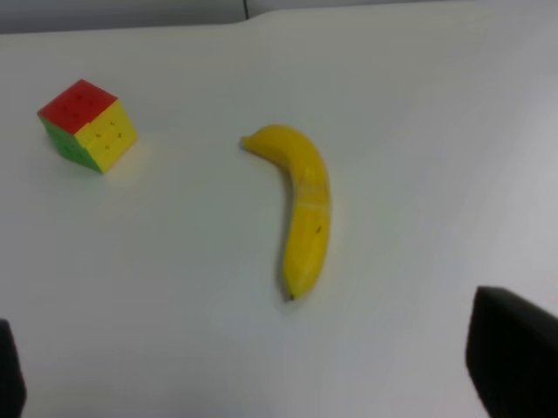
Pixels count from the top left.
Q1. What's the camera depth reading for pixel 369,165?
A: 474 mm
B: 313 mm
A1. A

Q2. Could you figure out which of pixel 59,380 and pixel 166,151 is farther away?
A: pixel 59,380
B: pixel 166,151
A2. B

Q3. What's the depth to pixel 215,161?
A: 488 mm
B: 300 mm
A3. A

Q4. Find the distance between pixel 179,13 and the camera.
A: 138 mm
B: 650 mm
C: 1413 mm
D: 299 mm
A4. B

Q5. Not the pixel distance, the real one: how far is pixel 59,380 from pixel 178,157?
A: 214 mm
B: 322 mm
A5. A

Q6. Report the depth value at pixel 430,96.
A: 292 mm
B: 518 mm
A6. B

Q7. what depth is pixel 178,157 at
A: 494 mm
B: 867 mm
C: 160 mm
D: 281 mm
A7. A

